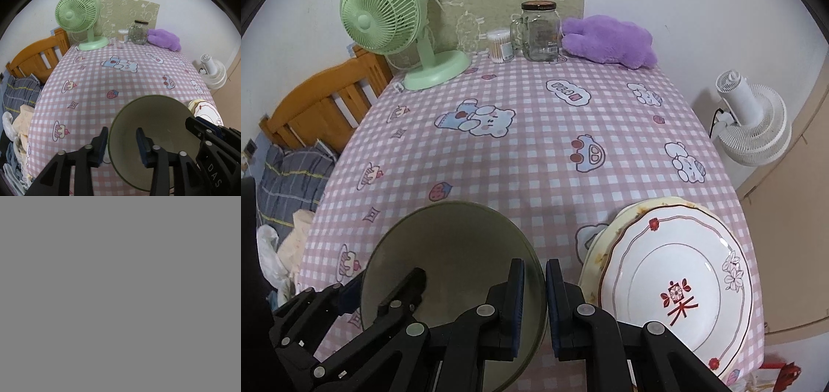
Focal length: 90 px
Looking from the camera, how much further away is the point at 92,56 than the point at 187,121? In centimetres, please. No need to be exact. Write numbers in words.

Twenty-four centimetres.

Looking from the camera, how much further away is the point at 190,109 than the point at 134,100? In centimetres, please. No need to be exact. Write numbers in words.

Six centimetres.

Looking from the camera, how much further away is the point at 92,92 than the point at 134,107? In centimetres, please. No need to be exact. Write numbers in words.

Twelve centimetres.

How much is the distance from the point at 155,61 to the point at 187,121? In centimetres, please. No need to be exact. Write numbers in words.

Thirty-two centimetres.

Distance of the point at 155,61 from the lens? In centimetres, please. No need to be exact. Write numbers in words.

Thirty-four centimetres.

